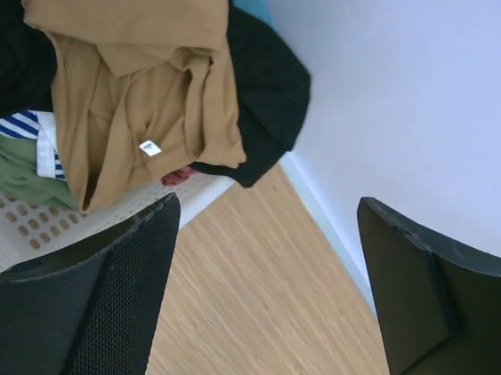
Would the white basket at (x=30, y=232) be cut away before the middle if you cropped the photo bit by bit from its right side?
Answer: No
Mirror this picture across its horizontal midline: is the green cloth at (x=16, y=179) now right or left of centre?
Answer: Left
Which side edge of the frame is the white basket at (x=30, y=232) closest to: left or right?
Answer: Left
